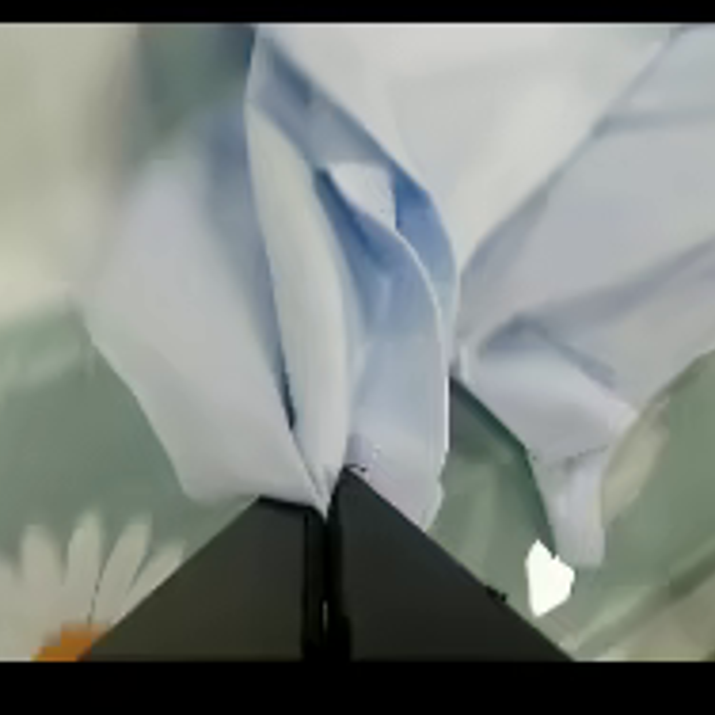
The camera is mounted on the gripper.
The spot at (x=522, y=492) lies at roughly forty-nine centimetres from the camera.
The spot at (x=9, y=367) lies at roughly thirty-three centimetres from the camera.
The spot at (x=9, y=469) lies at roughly thirty-three centimetres from the camera.
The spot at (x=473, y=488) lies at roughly forty-seven centimetres from the camera.
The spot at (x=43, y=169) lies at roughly thirty-three centimetres from the camera.
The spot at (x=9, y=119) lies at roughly thirty-two centimetres from the camera.
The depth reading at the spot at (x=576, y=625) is fifty-two centimetres.
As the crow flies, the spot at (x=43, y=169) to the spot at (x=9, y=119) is two centimetres.
